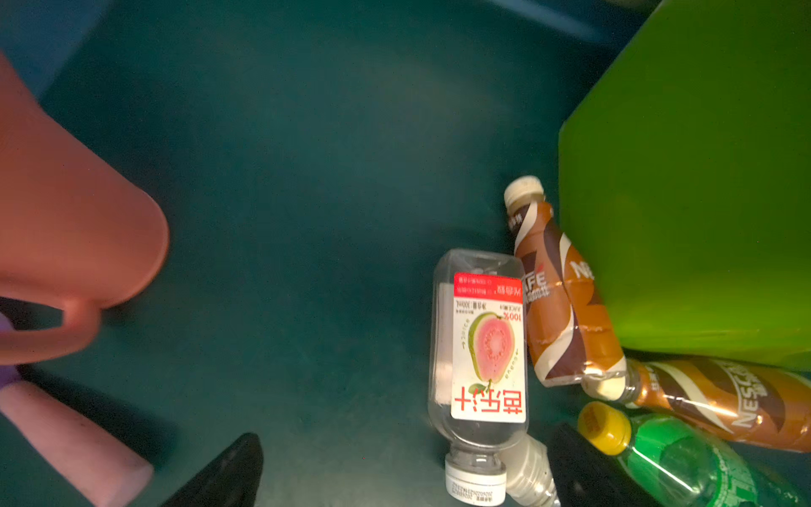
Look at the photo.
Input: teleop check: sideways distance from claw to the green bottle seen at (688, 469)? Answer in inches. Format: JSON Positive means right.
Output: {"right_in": 7.8}
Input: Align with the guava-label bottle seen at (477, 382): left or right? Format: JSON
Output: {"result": "right"}
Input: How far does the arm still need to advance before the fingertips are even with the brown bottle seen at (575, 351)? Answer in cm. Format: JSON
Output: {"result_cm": 8.8}
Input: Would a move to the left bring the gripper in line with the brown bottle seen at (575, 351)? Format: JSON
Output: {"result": false}
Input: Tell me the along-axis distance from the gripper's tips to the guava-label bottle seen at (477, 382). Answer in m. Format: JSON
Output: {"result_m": 0.078}
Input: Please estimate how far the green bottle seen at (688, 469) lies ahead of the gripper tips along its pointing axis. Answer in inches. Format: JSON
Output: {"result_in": 2.2}
